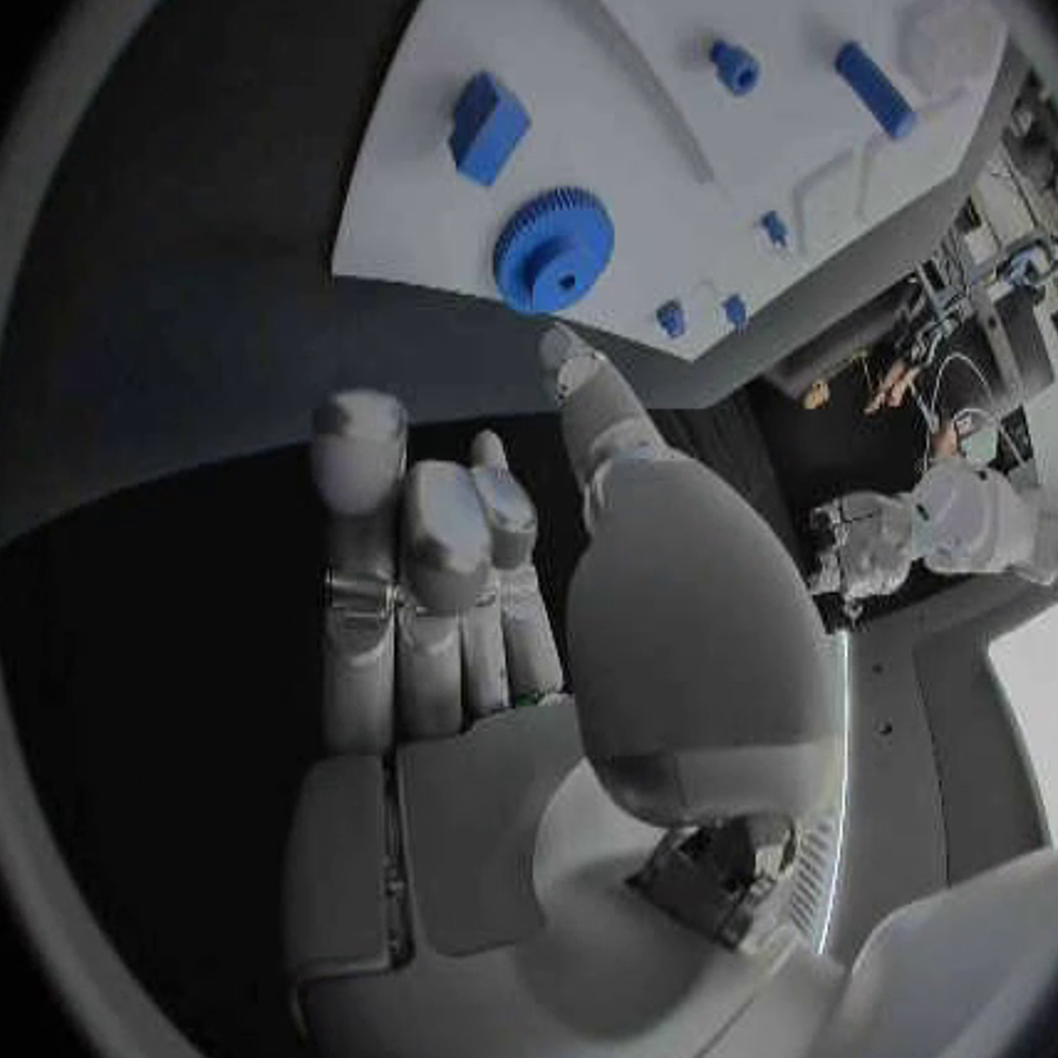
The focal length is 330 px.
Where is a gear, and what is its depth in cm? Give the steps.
Position in the image: (553, 249)
Edges: (553, 192), (553, 313)
Span in pixels = 313 - 192 = 121 px
True span ~ 4.8 cm
Distance = focal length * true span / span in pixels = 330 * 4.8 / 121 = 13.1 cm
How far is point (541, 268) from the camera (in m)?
0.13
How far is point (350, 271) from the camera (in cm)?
10.6
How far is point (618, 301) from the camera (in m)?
0.22
